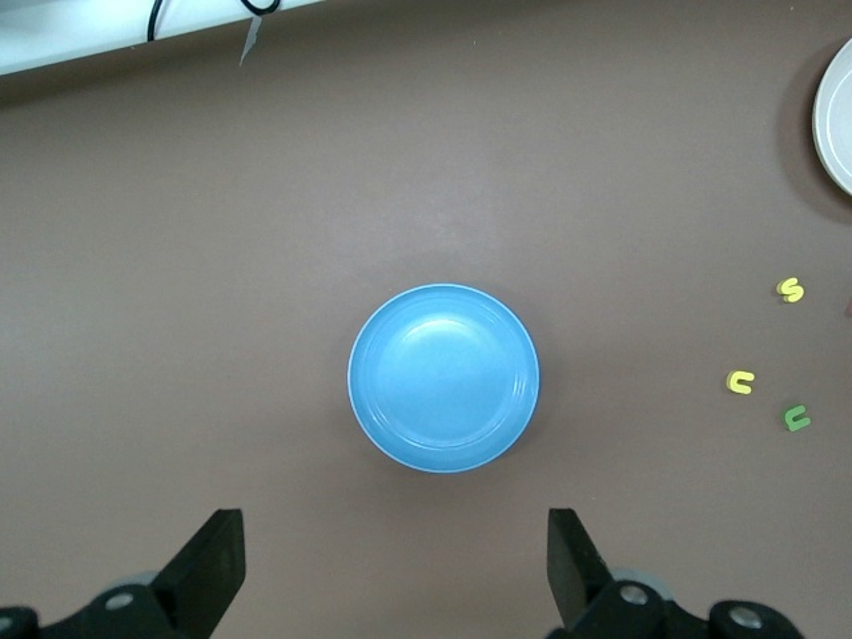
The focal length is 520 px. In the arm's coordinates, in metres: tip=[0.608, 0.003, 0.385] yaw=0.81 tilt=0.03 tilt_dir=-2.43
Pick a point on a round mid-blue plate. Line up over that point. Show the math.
Round mid-blue plate: pixel (442, 360)
Where the gripper would land: (432, 352)
Gap right in the image ≈ 0.010 m
Gap up in the image ≈ -0.008 m
Image right, in the arm's axes = (cos(yaw), sin(yaw)) = (cos(0.81), sin(0.81)) = (0.689, 0.724)
Image up, in the arm's axes = (-sin(yaw), cos(yaw)) = (-0.724, 0.689)
Move = gap right * image right + gap up * image up = 0.010 * (0.689, 0.724) + (-0.008) * (-0.724, 0.689) = (0.013, 0.002) m
Target = tip + move = (0.608, 0.003) + (0.013, 0.002) = (0.621, 0.005) m
Length of the move = sqrt(0.013^2 + 0.002^2) = 0.013 m
Already lined up (within 0.02 m)? 0.013 < 0.02, so yes
